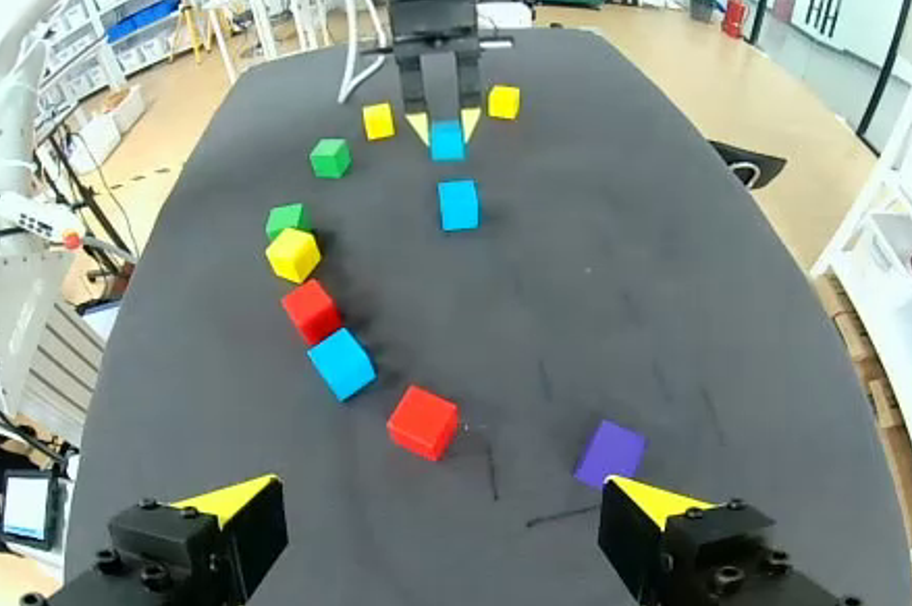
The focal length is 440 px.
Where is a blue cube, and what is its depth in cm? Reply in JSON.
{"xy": [341, 360], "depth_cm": 27.1}
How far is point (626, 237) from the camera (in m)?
0.362
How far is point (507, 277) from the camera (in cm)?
34.2
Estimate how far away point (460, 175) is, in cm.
41.7
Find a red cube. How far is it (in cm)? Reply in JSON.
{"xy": [424, 422], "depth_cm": 24.6}
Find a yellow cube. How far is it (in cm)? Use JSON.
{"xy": [293, 252], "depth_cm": 32.5}
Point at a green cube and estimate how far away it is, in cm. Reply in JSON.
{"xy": [331, 158], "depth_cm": 40.5}
